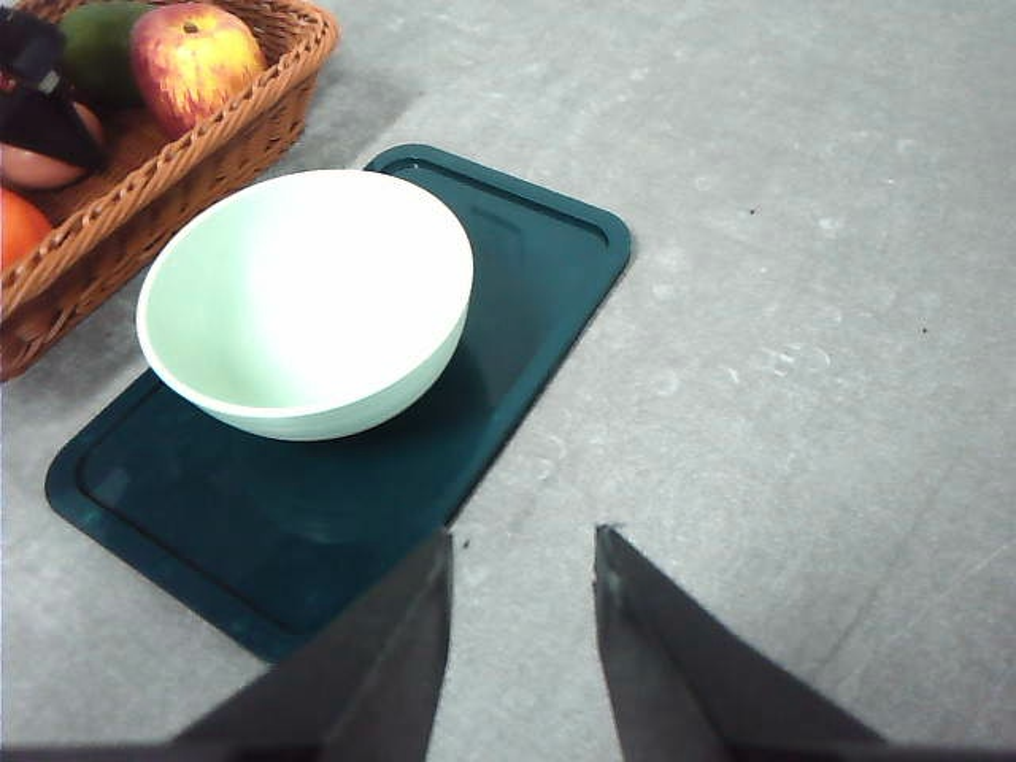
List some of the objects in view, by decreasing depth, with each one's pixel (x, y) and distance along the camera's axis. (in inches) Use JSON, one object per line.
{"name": "green avocado", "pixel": [96, 57], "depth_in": 16.3}
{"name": "brown egg", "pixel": [19, 167], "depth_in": 15.1}
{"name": "red yellow apple", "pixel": [189, 59], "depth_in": 14.7}
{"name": "light green bowl", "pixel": [323, 304], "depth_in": 13.4}
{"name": "orange fruit", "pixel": [23, 226], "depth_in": 13.1}
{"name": "brown wicker basket", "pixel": [111, 223], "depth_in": 12.9}
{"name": "dark green tray", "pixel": [265, 540], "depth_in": 11.4}

